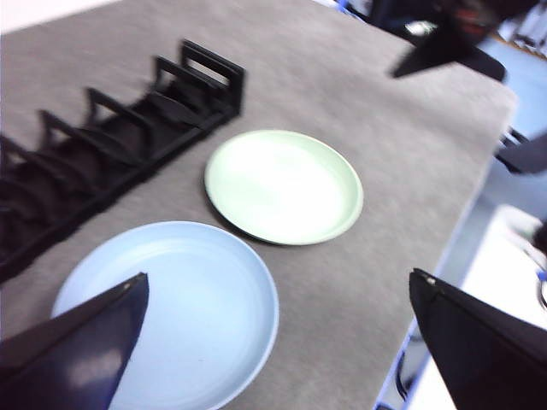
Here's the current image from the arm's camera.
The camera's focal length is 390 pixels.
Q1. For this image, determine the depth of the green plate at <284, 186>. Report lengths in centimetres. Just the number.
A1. 51.9

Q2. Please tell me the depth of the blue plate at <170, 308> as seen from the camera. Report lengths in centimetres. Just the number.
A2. 38.4

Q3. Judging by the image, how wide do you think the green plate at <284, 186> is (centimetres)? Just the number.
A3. 20.8

